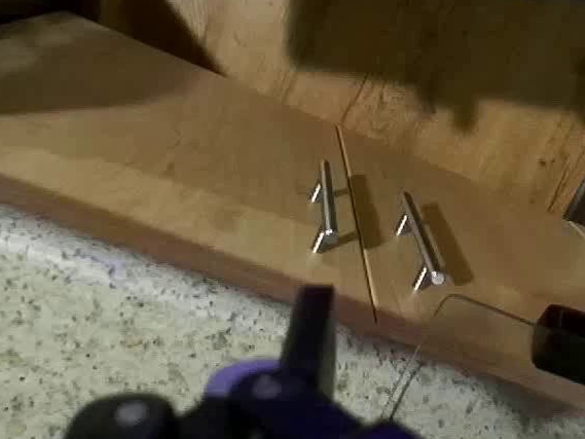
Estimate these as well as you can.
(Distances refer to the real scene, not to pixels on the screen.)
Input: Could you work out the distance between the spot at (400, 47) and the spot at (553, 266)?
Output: Around 479 millimeters.
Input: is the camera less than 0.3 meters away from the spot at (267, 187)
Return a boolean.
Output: False
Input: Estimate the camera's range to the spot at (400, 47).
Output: That's 1168 millimeters.
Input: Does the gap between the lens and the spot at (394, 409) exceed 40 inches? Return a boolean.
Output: False
